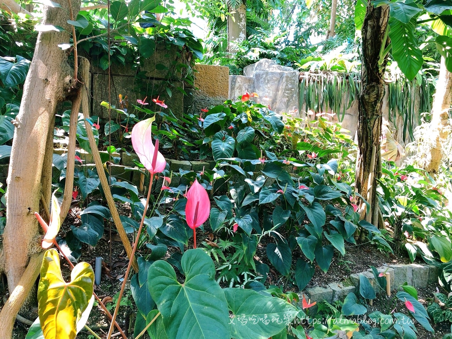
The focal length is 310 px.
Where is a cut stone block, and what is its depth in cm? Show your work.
Location: (320, 294)
Edge pixels: (306, 292), (332, 295)
Span in pixels = sqrt((332 - 306)**2 + (295 - 292)**2) = 26 px
True span ~ 20.2 cm
Depth = focal length * true span / span in pixels = 310 * 20.2 / 26 = 240.8 cm
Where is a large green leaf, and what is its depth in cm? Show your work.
Location: (405, 47)
Edge pixels: (396, 19), (413, 78)
Span in pixels = sqrt((413 - 396)**2 + (78 - 19)**2) = 61 px
True span ~ 44.7 cm
Depth = focal length * true span / span in pixels = 310 * 44.7 / 61 = 227.2 cm
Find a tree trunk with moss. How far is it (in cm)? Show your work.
Location: (371, 107)
Edge pixels: (368, 221), (375, 7)
Span in pixels = sqrt((375 - 368)**2 + (221 - 7)**2) = 214 px
True span ~ 188.1 cm
Depth = focal length * true span / span in pixels = 310 * 188.1 / 214 = 272.5 cm
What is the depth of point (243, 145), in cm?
306.3
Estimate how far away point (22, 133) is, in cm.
156.2
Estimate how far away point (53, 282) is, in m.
1.155
